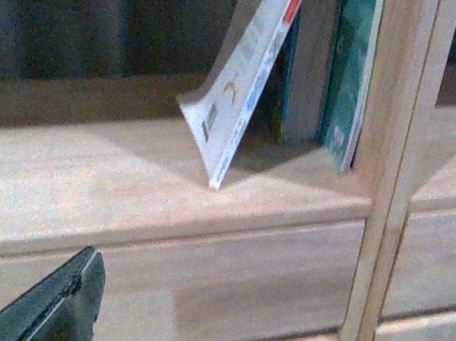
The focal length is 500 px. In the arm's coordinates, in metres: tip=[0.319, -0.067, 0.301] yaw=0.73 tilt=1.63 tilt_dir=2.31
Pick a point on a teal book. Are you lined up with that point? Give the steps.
Teal book: pixel (360, 36)
Where the gripper would land if lowered straight down: below the picture
Error right in the picture ≈ 0.076 m
Error up in the picture ≈ 0.313 m
Picture right, in the arm's axes = (cos(yaw), sin(yaw)) = (cos(0.73), sin(0.73)) = (0.745, 0.667)
Picture up, in the arm's axes = (-sin(yaw), cos(yaw)) = (-0.667, 0.745)
Move = error right · picture right + error up · picture up = 0.076 · (0.745, 0.667) + 0.313 · (-0.667, 0.745) = (-0.152, 0.284) m
New position = tip + move = (0.319, -0.067) + (-0.152, 0.284) = (0.167, 0.217) m
Distance to move = √((-0.152)² + 0.284²) = 0.322 m
Lined up (within 0.02 m)? 0.322 ≥ 0.02, so no
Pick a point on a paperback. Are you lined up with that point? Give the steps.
Paperback: pixel (255, 62)
Where the gripper would land if lowered straight down: below the picture
Error right in the picture ≈ -0.006 m
Error up in the picture ≈ 0.294 m
Picture right, in the arm's axes = (cos(yaw), sin(yaw)) = (cos(0.73), sin(0.73)) = (0.745, 0.667)
Picture up, in the arm's axes = (-sin(yaw), cos(yaw)) = (-0.667, 0.745)
Move = error right · picture right + error up · picture up = -0.006 · (0.745, 0.667) + 0.294 · (-0.667, 0.745) = (-0.201, 0.215) m
New position = tip + move = (0.319, -0.067) + (-0.201, 0.215) = (0.118, 0.148) m
Distance to move = √((-0.201)² + 0.215²) = 0.294 m
Lined up (within 0.02 m)? 0.294 ≥ 0.02, so no
